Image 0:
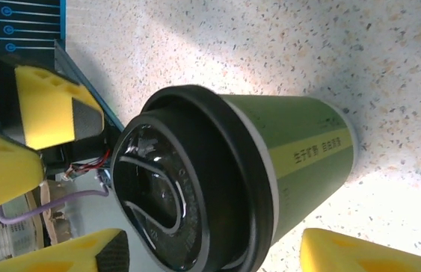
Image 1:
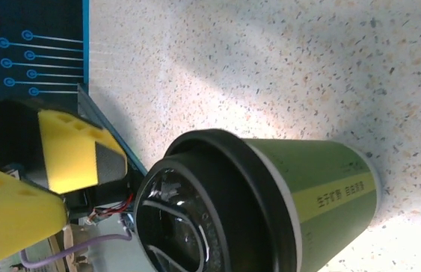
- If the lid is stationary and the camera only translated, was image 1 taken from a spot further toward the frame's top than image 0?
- yes
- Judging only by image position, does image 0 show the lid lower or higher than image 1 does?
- higher
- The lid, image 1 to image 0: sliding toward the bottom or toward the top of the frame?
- toward the top
